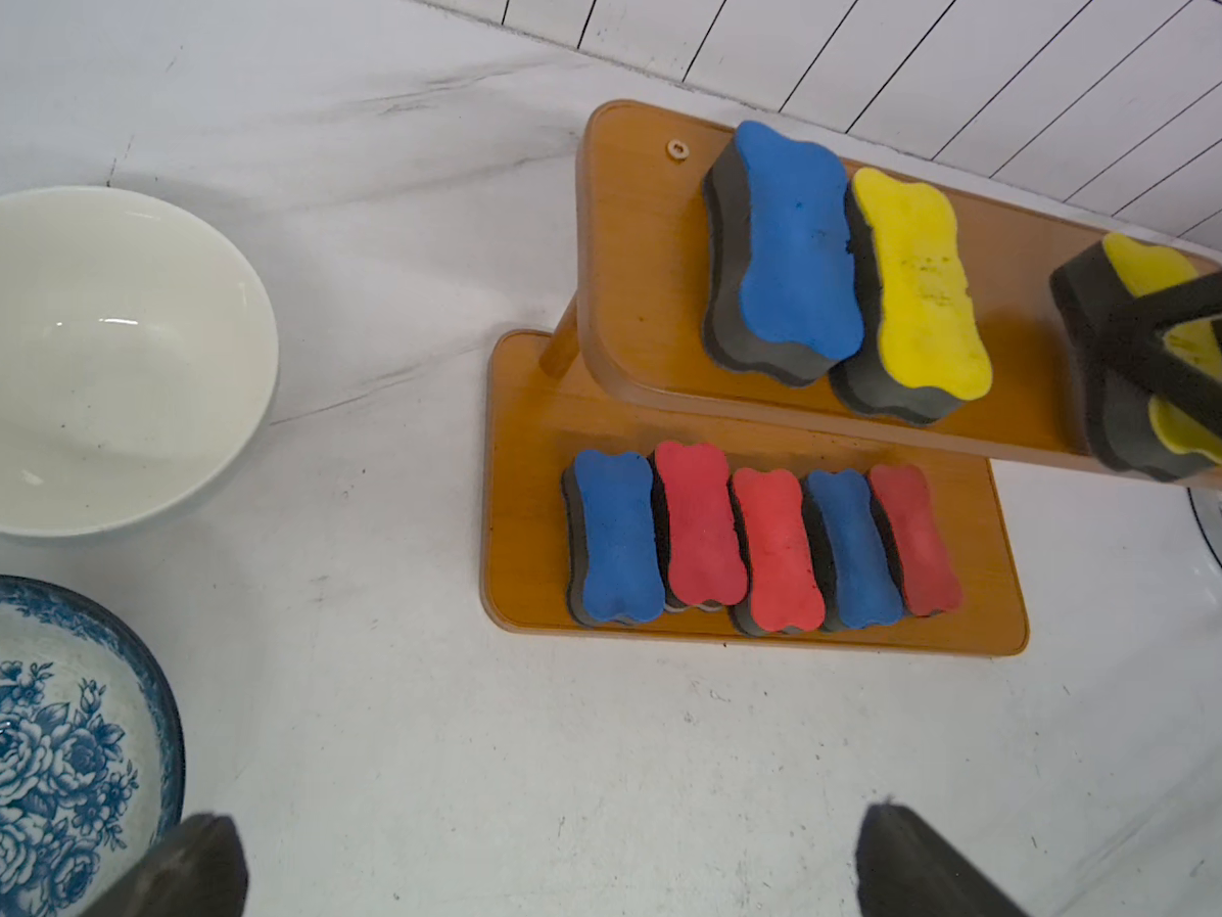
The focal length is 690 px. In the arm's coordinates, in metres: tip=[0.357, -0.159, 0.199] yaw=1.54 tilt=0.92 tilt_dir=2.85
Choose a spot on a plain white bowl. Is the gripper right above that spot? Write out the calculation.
Plain white bowl: pixel (62, 360)
Spot straight below the gripper: (373, 792)
Gap right in the image ≈ -0.135 m
Gap up in the image ≈ 0.146 m
Image right, in the arm's axes = (cos(yaw), sin(yaw)) = (cos(1.54), sin(1.54)) = (0.031, 1.000)
Image up, in the arm's axes = (-sin(yaw), cos(yaw)) = (-1.000, 0.031)
Move = gap right * image right + gap up * image up = -0.135 * (0.031, 1.000) + 0.146 * (-1.000, 0.031) = (-0.150, -0.130) m
Target = tip + move = (0.357, -0.159) + (-0.150, -0.130) = (0.207, -0.289) m
Distance to move = sqrt((-0.150)^2 + (-0.130)^2) = 0.198 m
Lined up (within 0.02 m)? 0.198 >= 0.02, so no
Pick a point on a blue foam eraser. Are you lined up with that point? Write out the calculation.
Blue foam eraser: pixel (853, 564)
Spot straight below the gripper: (373, 792)
Gap right in the image ≈ 0.201 m
Gap up in the image ≈ 0.086 m
Image right, in the arm's axes = (cos(yaw), sin(yaw)) = (cos(1.54), sin(1.54)) = (0.031, 1.000)
Image up, in the arm's axes = (-sin(yaw), cos(yaw)) = (-1.000, 0.031)
Move = gap right * image right + gap up * image up = 0.201 * (0.031, 1.000) + 0.086 * (-1.000, 0.031) = (-0.080, 0.204) m
Target = tip + move = (0.357, -0.159) + (-0.080, 0.204) = (0.277, 0.045) m
Distance to move = sqrt((-0.080)^2 + 0.204^2) = 0.219 m
Lined up (within 0.02 m)? 0.219 >= 0.02, so no
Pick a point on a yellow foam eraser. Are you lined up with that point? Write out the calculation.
Yellow foam eraser: pixel (928, 334)
Spot straight below the gripper: (373, 792)
Gap right in the image ≈ 0.119 m
Gap up in the image ≈ 0.109 m
Image right, in the arm's axes = (cos(yaw), sin(yaw)) = (cos(1.54), sin(1.54)) = (0.031, 1.000)
Image up, in the arm's axes = (-sin(yaw), cos(yaw)) = (-1.000, 0.031)
Move = gap right * image right + gap up * image up = 0.119 * (0.031, 1.000) + 0.109 * (-1.000, 0.031) = (-0.105, 0.122) m
Target = tip + move = (0.357, -0.159) + (-0.105, 0.122) = (0.252, -0.037) m
Distance to move = sqrt((-0.105)^2 + 0.122^2) = 0.161 m
Lined up (within 0.02 m)? 0.161 >= 0.02, so no
